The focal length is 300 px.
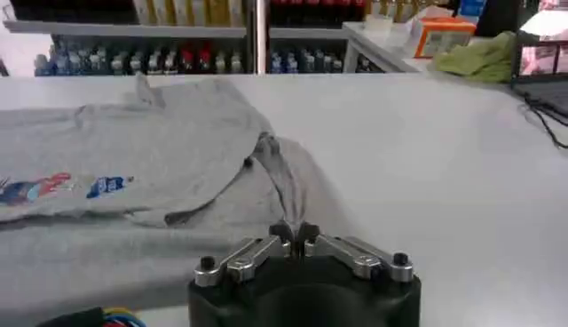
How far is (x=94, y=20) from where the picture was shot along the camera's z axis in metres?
1.139

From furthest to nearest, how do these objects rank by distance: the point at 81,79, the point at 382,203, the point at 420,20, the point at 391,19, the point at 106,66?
the point at 106,66, the point at 391,19, the point at 420,20, the point at 81,79, the point at 382,203

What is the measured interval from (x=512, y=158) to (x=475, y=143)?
0.050 metres

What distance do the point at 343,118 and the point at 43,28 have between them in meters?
1.293

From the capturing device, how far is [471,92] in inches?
23.85

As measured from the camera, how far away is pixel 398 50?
0.860 metres

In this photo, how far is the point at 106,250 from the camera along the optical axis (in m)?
0.228

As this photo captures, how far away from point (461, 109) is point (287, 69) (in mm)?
974

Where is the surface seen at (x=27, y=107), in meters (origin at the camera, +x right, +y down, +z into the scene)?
(-0.386, -0.091, 0.433)

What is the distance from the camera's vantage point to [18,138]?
370 mm

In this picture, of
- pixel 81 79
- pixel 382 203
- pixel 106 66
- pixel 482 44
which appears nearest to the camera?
pixel 382 203

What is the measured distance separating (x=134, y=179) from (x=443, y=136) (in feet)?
1.399

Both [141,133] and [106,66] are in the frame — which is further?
[106,66]

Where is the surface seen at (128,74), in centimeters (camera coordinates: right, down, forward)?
(-70.7, -42.0, 129.3)

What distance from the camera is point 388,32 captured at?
105.1cm

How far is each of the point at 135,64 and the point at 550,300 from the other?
57.61 inches

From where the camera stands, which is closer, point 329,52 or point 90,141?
point 90,141

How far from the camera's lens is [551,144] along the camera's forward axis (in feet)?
1.466

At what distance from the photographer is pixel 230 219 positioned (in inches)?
10.22

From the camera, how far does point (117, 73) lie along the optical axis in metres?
1.260

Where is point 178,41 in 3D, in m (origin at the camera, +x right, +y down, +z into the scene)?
(-0.520, -0.609, 1.395)

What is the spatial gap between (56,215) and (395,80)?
0.623 m
